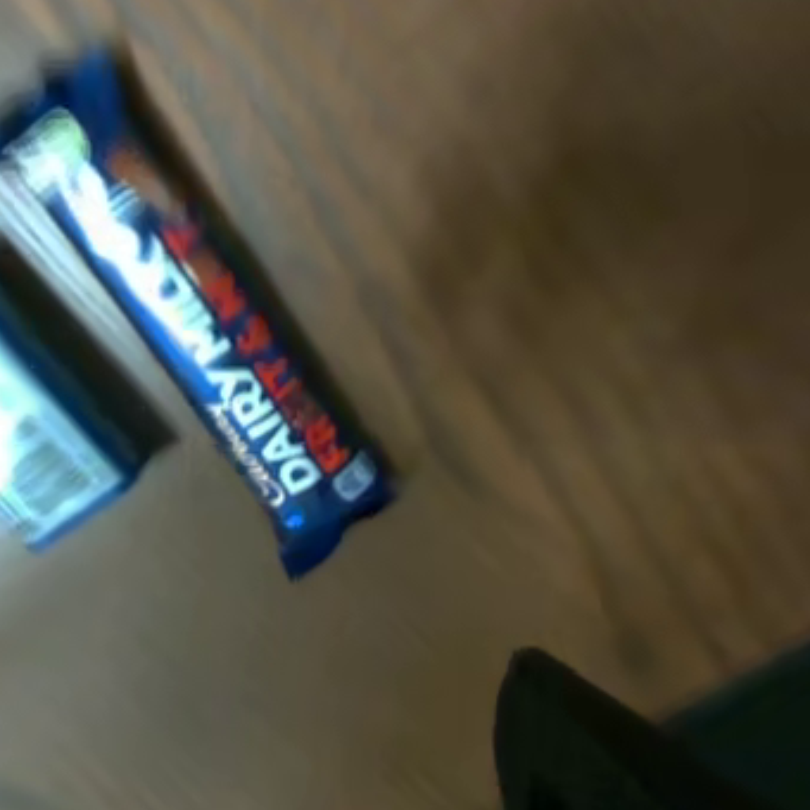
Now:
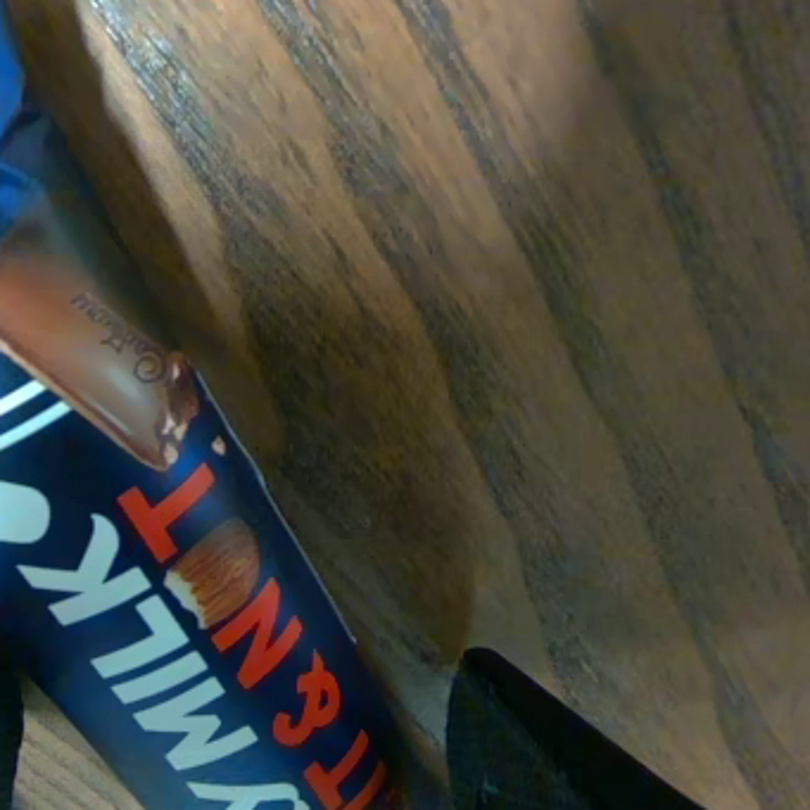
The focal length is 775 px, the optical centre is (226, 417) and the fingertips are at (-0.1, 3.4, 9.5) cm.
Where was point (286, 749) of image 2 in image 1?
[244, 352]
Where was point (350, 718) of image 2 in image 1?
[276, 349]
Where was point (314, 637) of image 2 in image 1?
[252, 304]
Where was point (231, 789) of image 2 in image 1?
[223, 373]
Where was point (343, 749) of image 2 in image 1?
[273, 359]
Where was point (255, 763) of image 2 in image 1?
[231, 358]
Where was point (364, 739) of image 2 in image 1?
[285, 360]
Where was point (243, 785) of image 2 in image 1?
[228, 370]
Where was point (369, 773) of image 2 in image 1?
[289, 377]
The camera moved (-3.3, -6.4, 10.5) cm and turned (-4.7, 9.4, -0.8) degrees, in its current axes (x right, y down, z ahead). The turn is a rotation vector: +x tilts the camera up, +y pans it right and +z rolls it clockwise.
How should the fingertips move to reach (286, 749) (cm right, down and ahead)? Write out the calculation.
Match in image 1: (244, 352)
Lens distortion: small
Corrected for the turn = (244, 352) rotated by (4.7, -9.4, 0.8) degrees = (117, 286)
Shift in y = 286 - 749 = -463 px
Pixels from centre = 286 - 417 = -131 px
Depth = (focal length * move down - pixels from centre * move ahead) / shift = (775 * (-6.4) - (-131) * 10.5) / (-463) = (-4960 - (-1375.5)) / (-463) = -3584.5 / (-463) = 7.7 cm
Right of the camera = (x - centre x) * depth / focal length = (286 - 226) * 7.7 / 775 = 0.6 cm
Down from the camera = (y - centre y) * depth / focal length = (749 - 417) * 7.7 / 775 = 3.3 cm
From the fingertips = (right, down, depth) - fingertips = (0.6, 3.3, 7.7) - (-0.1, 3.4, 9.5) = (0.7, -0.1, -1.8) cm
Between the fingers? yes
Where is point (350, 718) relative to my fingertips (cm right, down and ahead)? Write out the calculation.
Match in image 1: (276, 349)
Lens distortion: small
Corrected for the turn = (276, 349) rotated by (4.7, -9.4, 0.8) degrees = (150, 284)
Shift in y = 284 - 718 = -434 px
Pixels from centre = 284 - 417 = -133 px
Depth = (focal length * move down - pixels from centre * move ahead) / shift = (775 * (-6.4) - (-133) * 10.5) / (-434) = (-4960 - (-1396.5)) / (-434) = -3563.5 / (-434) = 8.2 cm
Right of the camera = (x - centre x) * depth / focal length = (350 - 226) * 8.2 / 775 = 1.3 cm
Down from the camera = (y - centre y) * depth / focal length = (718 - 417) * 8.2 / 775 = 3.2 cm
From the fingertips = (right, down, depth) - fingertips = (1.3, 3.2, 8.2) - (-0.1, 3.4, 9.5) = (1.4, -0.2, -1.3) cm
Between the fingers? yes
